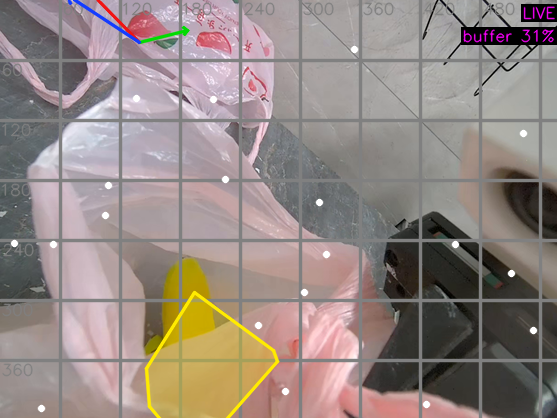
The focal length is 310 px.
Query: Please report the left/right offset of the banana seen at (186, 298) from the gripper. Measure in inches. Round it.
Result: left by 3 in
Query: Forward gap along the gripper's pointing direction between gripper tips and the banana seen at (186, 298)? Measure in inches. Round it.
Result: 5 in
